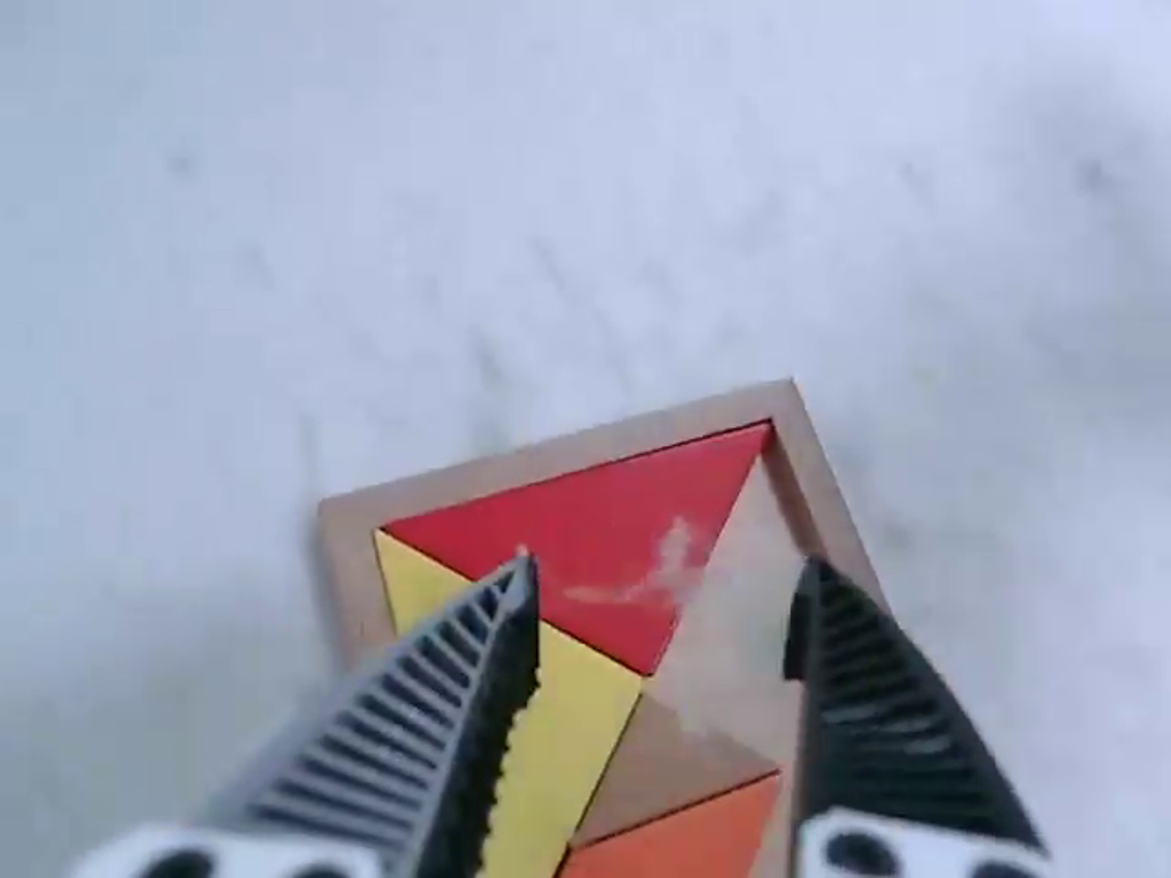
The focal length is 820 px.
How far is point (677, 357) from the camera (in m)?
0.21
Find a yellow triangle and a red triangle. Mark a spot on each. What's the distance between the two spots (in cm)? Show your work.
Yellow triangle: pixel (416, 580), depth ~ 17.2 cm
Red triangle: pixel (619, 535), depth ~ 18.1 cm
Difference across the image ~ 4.4 cm
Depth difference = 18.1 - 17.2 = 0.9 cm
Distance = sqrt(difference across the image**2 + depth difference**2) = sqrt(4.4**2 + 0.9**2) = 4.5 cm
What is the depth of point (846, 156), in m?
0.24
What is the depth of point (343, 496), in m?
0.18
